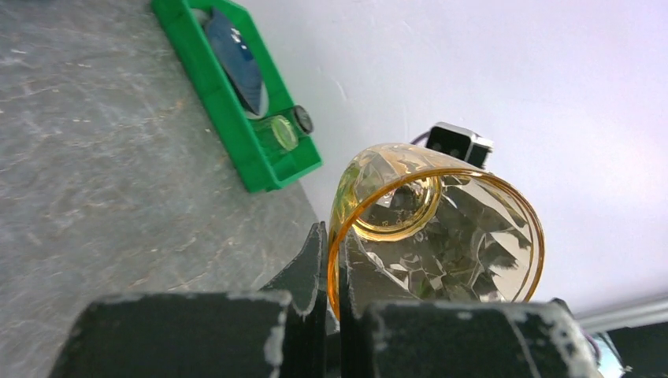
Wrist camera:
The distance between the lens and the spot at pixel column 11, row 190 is 11 in.
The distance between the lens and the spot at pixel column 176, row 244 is 15 in.
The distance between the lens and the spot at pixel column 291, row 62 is 30 in.
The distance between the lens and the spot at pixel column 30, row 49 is 13 in.
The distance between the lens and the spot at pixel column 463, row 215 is 6 in.
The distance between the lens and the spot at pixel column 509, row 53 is 26 in.
